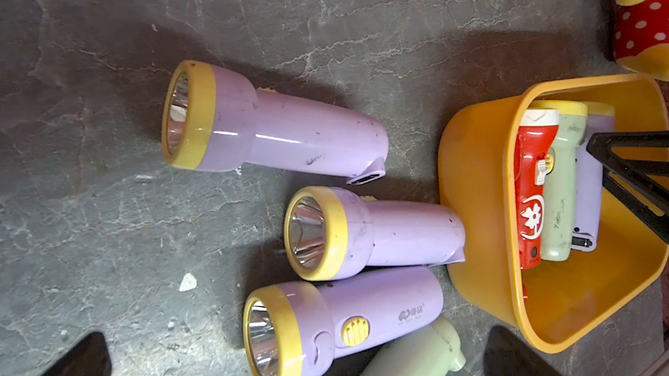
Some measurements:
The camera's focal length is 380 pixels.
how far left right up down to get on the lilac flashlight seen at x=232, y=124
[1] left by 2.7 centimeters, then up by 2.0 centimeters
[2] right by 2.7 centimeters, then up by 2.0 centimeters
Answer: 1
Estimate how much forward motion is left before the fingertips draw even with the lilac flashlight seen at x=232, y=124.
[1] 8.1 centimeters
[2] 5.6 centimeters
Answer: 1
